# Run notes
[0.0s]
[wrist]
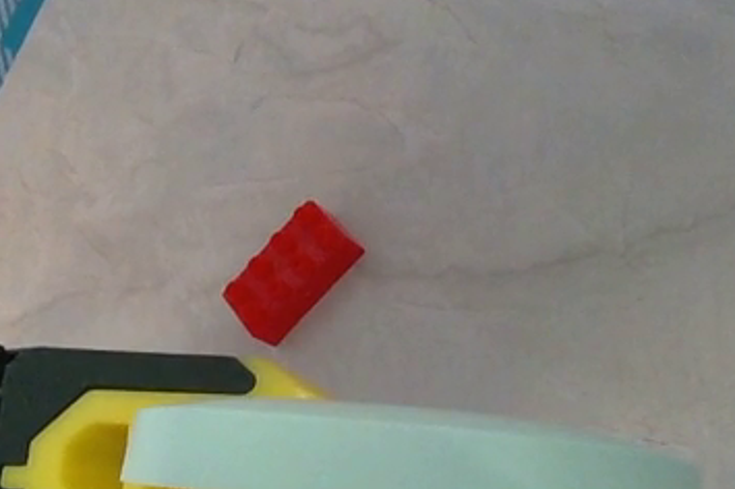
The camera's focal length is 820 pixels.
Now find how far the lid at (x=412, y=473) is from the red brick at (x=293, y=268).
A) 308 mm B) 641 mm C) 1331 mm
A
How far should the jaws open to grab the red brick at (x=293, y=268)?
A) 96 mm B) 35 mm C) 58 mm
B
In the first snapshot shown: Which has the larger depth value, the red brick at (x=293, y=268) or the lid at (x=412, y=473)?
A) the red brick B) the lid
A
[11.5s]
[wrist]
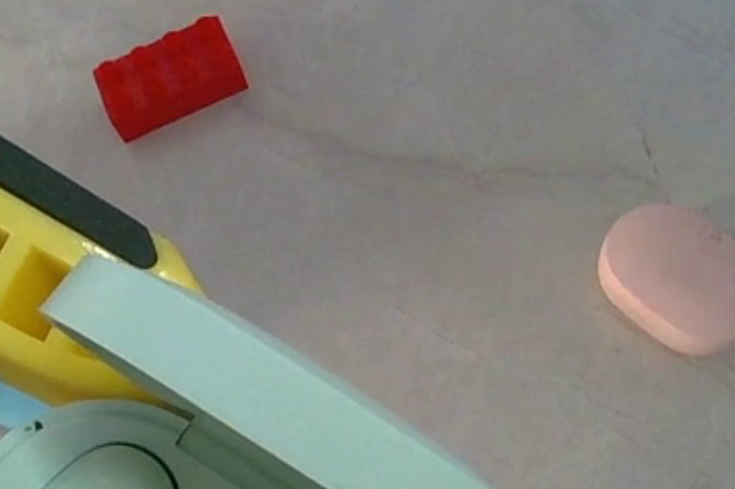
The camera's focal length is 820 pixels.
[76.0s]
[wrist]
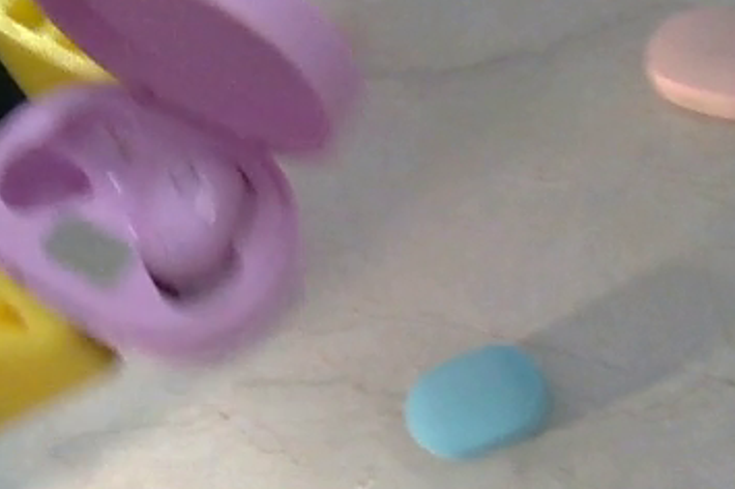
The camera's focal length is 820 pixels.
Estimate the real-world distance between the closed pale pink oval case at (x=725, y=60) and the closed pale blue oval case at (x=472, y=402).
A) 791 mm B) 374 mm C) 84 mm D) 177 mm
D
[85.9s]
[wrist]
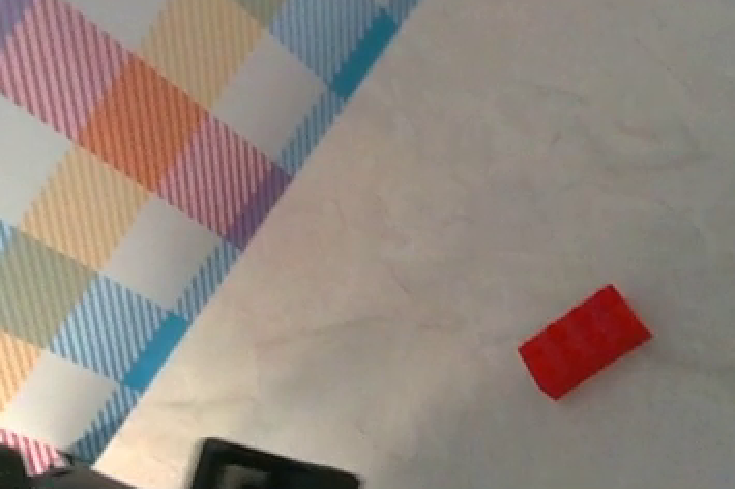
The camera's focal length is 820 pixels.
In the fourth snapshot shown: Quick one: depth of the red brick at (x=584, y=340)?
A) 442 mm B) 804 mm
A
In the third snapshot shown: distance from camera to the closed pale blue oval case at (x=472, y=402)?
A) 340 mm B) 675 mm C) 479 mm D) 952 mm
A
